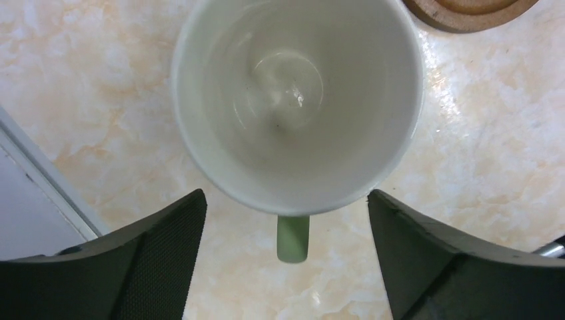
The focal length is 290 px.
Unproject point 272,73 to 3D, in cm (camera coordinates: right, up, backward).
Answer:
(-0.9, 5.5, -18.1)

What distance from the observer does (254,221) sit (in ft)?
0.72

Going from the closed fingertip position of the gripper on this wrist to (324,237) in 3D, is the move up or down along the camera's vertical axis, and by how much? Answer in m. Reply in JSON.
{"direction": "down", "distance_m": 0.041}

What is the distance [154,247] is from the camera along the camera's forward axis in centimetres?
9.0

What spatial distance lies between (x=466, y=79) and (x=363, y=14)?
143 millimetres

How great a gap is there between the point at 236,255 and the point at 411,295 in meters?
0.16

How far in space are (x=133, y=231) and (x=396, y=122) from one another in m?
0.09

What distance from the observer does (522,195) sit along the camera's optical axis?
22.4cm

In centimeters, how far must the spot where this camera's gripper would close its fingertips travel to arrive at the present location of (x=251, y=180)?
4.9

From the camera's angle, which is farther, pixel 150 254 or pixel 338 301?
pixel 338 301

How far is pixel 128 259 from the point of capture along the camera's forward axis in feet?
0.25

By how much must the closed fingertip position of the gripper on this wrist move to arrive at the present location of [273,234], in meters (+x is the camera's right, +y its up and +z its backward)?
(-0.011, -0.038, -0.074)

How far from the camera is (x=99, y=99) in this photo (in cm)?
19.3

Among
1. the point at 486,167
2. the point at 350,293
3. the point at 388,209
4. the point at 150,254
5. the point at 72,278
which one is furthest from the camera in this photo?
the point at 350,293

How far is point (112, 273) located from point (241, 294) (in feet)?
0.61

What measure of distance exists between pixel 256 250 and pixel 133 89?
147 millimetres

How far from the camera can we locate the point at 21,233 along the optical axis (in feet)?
0.83

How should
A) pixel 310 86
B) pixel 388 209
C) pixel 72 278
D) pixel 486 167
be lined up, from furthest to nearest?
1. pixel 486 167
2. pixel 310 86
3. pixel 388 209
4. pixel 72 278

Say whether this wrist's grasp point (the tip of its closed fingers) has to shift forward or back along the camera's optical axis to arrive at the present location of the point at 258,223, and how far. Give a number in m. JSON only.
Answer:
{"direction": "forward", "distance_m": 0.072}

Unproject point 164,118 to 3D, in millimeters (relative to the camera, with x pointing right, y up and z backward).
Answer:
(-85, 29, -198)

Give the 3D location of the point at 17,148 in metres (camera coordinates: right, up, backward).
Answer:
(-0.229, 0.010, -0.242)

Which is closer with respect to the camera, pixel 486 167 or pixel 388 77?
pixel 388 77

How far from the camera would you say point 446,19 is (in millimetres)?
180

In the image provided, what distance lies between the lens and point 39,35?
0.597ft

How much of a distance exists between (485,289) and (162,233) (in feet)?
0.30

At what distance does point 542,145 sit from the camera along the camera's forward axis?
215mm

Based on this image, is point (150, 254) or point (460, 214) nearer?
point (150, 254)
